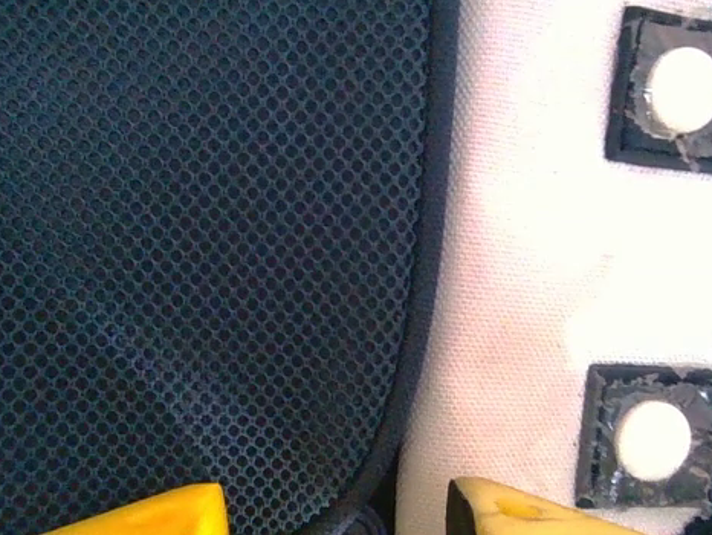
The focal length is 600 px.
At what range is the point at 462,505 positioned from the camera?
81 mm

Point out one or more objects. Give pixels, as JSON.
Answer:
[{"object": "dark mesh panel", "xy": [127, 226]}]

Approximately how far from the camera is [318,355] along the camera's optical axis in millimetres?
89

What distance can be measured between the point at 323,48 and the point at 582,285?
54 millimetres

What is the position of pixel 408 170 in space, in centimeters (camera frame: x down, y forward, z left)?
(-1.5, 9.2, -0.8)

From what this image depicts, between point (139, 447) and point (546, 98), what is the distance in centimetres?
8.1

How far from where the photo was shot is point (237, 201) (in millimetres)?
87

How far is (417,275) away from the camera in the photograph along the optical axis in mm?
90

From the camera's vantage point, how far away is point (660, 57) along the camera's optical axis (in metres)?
0.098

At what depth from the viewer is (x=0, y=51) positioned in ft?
0.274

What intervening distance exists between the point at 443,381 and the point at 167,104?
0.192 feet

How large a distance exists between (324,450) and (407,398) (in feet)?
0.048

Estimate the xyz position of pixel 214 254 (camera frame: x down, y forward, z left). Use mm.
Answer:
(-2, 87, 21)

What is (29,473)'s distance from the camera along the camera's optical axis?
8.2 centimetres

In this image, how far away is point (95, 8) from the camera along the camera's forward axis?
0.085 meters
